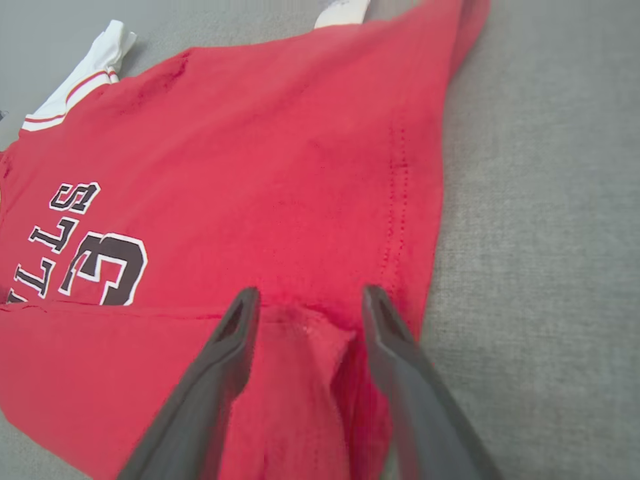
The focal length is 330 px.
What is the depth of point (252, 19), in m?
0.211
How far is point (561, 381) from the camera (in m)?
0.085
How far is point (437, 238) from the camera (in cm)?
10.8
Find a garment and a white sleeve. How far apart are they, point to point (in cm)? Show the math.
Garment: pixel (234, 172), depth: about 15.8 cm
White sleeve: pixel (97, 69), depth: about 25.8 cm
Gap in the image plane: about 17.3 cm
Depth gap = 25.8 - 15.8 = 10.0 cm
Total distance = sqrt(gap in the image plane^2 + depth gap^2) = sqrt(17.3^2 + 10.0^2) = 20.0 cm
